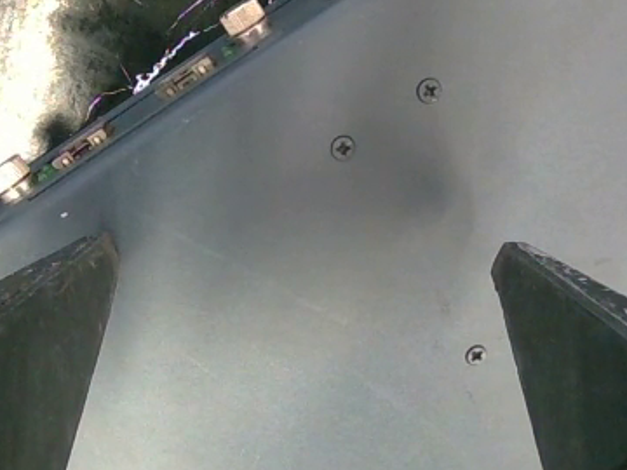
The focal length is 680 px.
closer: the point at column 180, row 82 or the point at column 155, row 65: point at column 180, row 82
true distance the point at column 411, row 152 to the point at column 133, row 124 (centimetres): 6.4
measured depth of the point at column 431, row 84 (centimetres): 15.2
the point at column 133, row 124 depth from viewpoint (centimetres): 15.2
